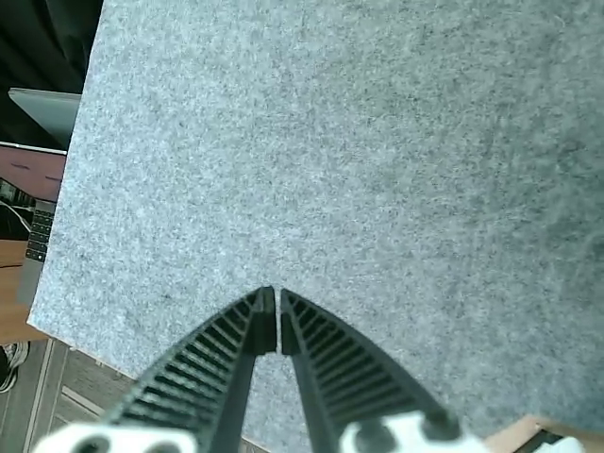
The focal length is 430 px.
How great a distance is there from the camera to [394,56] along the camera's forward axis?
0.950 feet

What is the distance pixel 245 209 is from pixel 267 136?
59 mm

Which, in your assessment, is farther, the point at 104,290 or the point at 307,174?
the point at 104,290

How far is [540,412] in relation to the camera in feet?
0.78

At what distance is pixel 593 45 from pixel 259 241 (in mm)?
243

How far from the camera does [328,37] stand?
31.1 cm

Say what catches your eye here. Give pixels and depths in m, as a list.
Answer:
- laptop (38,189): 0.797 m

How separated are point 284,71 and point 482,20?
0.14 metres

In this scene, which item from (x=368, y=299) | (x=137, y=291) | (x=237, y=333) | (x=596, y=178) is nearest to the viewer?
(x=237, y=333)

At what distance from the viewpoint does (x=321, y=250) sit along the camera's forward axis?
0.993ft

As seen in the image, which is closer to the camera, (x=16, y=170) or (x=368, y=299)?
(x=368, y=299)

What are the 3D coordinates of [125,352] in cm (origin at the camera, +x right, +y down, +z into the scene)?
(-15.2, 10.9, 37.3)

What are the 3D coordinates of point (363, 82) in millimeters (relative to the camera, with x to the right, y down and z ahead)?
(44, -101, 297)

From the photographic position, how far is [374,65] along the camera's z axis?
295mm

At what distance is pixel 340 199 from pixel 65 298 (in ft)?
0.95

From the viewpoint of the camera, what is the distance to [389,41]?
0.958 feet

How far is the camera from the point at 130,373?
0.37m

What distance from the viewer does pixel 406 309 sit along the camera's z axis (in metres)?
0.28
